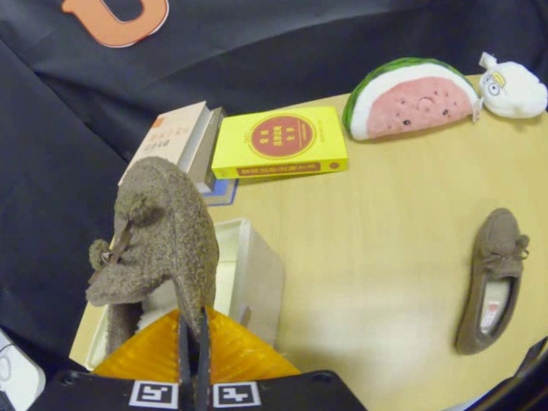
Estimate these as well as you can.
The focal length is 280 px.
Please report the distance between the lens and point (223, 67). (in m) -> 0.72 m.
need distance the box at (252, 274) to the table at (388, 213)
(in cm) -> 27 cm.
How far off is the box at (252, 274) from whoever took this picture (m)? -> 0.32 m.
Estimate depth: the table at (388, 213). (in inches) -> 18 in.
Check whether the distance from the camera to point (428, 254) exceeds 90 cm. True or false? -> False.
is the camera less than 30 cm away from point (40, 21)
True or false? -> False.
